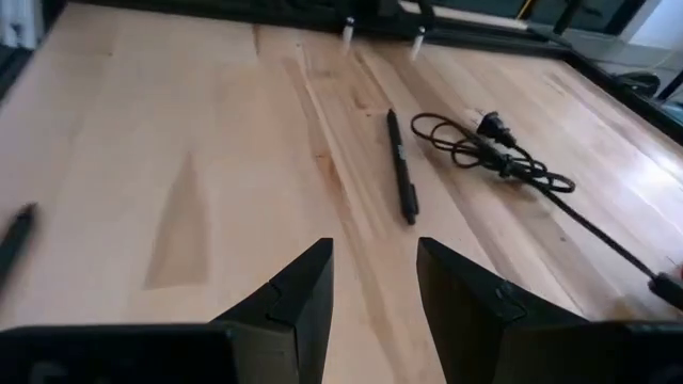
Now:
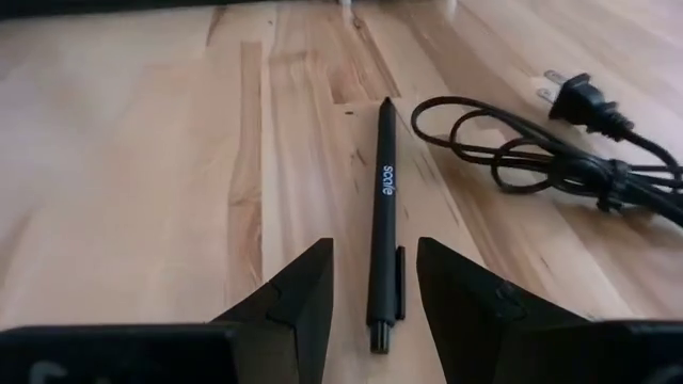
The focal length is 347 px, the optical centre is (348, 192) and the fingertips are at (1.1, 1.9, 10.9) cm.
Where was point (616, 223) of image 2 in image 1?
[507, 186]
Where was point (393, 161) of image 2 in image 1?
[401, 143]
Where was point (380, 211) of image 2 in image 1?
[399, 166]
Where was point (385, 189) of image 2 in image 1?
[400, 156]
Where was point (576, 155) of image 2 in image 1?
[490, 149]
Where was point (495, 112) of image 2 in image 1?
[454, 124]
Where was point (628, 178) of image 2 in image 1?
[512, 163]
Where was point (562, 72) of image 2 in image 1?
[484, 109]
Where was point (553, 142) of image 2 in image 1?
[479, 142]
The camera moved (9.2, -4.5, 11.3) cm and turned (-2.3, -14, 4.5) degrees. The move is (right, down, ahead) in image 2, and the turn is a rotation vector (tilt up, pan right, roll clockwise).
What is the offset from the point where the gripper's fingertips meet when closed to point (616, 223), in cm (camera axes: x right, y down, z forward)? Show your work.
In image 1: (507, 186)
Lens distortion: small
Without the rotation = (507, 186) rotated by (2.3, 14, -4.5) degrees = (624, 152)
Shift in y = 152 − 223 = -71 px
Pixels from centre = 152 − 192 = -40 px
Depth = (focal length × move down − pixels from centre × move ahead) ÷ shift = (347 × (-4.5) − (-40) × 11.3) ÷ (-71) = (-1561.5 − (-452)) ÷ (-71) = -1109.5 ÷ (-71) = 15.6 cm
Right of the camera ≈ 12.2 cm
Down from the camera ≈ 1.4 cm
From the fingertips = (right, down, depth) − fingertips = (12.2, 1.4, 15.6) − (1.1, 1.9, 10.9) = (11.1, -0.5, 4.7) cm
Would closing now pinch that exact spot? no
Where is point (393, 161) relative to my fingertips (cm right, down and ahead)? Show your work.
In image 1: (401, 143)
Lens distortion: small
Without the rotation = (401, 143) rotated by (2.3, 14, -4.5) degrees = (489, 117)
Shift in x = 489 − 393 = 96 px
Pixels from centre = 489 − 348 = 141 px
Depth = (focal length × move right − pixels from centre × move ahead) ÷ shift = (347 × 9.2 − 141 × 11.3) ÷ 96 = (3192.4 − 1593.3) ÷ 96 = 1599.1 ÷ 96 = 16.7 cm
Right of the camera = (x − centre x) × depth ÷ focal length = (393 − 348) × 16.7 ÷ 347 = 2.2 cm
Down from the camera = (y − centre y) × depth ÷ focal length = (161 − 192) × 16.7 ÷ 347 = -1.5 cm
From the fingertips = (right, down, depth) − fingertips = (2.2, -1.5, 16.7) − (1.1, 1.9, 10.9) = (1.1, -3.4, 5.8) cm
Would closing now pinch that exact spot? no
